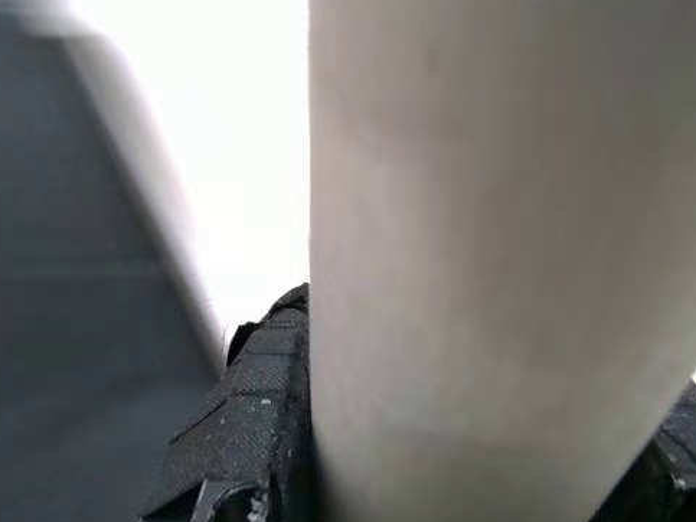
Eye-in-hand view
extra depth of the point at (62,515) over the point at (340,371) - 0.144 m
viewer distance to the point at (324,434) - 0.064 m
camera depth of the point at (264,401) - 0.067 m
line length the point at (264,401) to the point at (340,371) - 0.014 m
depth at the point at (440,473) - 0.056 m
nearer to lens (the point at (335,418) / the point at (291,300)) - the point at (335,418)
